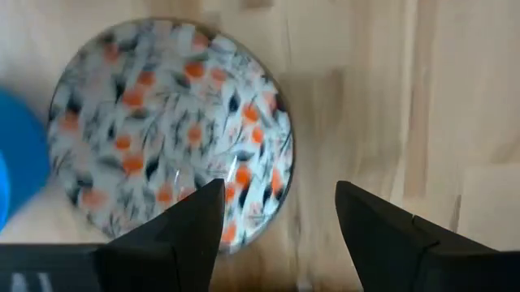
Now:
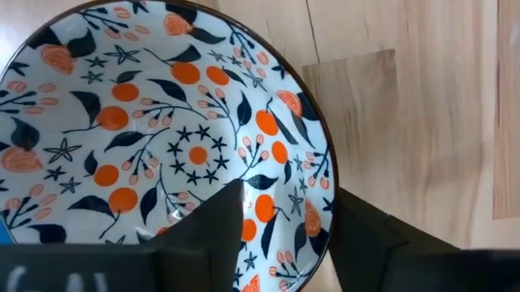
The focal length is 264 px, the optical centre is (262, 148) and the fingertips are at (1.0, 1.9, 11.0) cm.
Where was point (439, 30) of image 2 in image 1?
[376, 60]
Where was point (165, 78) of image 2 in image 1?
[178, 70]
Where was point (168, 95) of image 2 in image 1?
[178, 83]
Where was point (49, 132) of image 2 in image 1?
[90, 102]
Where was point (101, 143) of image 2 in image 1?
[122, 114]
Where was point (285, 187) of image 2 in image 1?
[259, 159]
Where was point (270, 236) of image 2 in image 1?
[246, 193]
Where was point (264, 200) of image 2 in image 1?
[243, 168]
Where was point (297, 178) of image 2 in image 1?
[269, 152]
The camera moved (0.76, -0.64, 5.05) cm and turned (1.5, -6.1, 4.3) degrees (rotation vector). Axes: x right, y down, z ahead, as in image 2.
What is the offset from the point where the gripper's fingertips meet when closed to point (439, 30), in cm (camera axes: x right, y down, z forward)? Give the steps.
Match in image 1: (376, 60)
Lens distortion: small
With the camera's turn undone = (376, 60) rotated by (-1.5, 6.1, -4.3) degrees = (403, 54)
Parallax in x = 403 - 439 = -36 px
Pixels from centre = 403 - 262 = 141 px
Depth = (focal length * move right - pixels from centre * move ahead) / parallax = (264 * 0.76 - 141 * 5.05) / (-36) = (200.64 - 712.05) / (-36) = -511.41 / (-36) = 14.2 cm
Right of the camera ~ 9.7 cm
Down from the camera ~ -6.4 cm
From the fingertips = (right, down, depth) - fingertips = (9.7, -6.4, 14.2) - (1.0, 1.9, 11.0) = (8.7, -8.3, 3.2) cm
Would closing now pinch that exact spot? no
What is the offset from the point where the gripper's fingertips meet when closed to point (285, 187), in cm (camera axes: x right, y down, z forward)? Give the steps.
Match in image 1: (259, 159)
Lens distortion: small
With the camera's turn undone = (259, 159) rotated by (-1.5, 6.1, -4.3) degrees = (288, 165)
Parallax in y = 165 - 187 = -22 px
Pixels from centre = 165 - 148 = 17 px
Depth = (focal length * move down - pixels from centre * move ahead) / parallax = (264 * (-0.64) - 17 * 5.05) / (-22) = (-168.96 - 85.85) / (-22) = -254.81 / (-22) = 11.6 cm
Right of the camera = (x - centre x) * depth / focal length = (285 - 262) * 11.6 / 264 = 1.0 cm
Down from the camera = (y - centre y) * depth / focal length = (187 - 148) * 11.6 / 264 = 1.7 cm
From the fingertips = (right, down, depth) - fingertips = (1.0, 1.7, 11.6) - (1.0, 1.9, 11.0) = (0.0, -0.2, 0.6) cm
Would closing now pinch that exact spot? maybe
